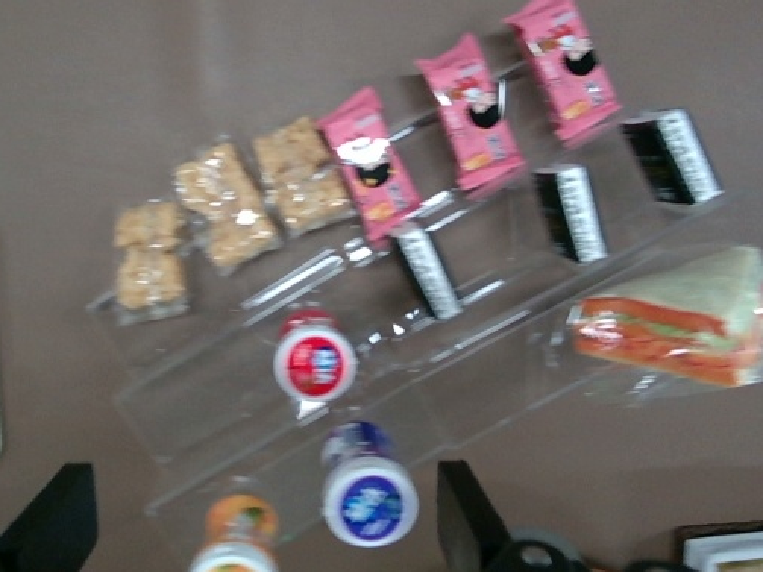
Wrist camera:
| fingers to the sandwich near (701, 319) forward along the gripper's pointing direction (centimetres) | 20 |
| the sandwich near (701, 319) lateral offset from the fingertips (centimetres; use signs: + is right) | +25 |
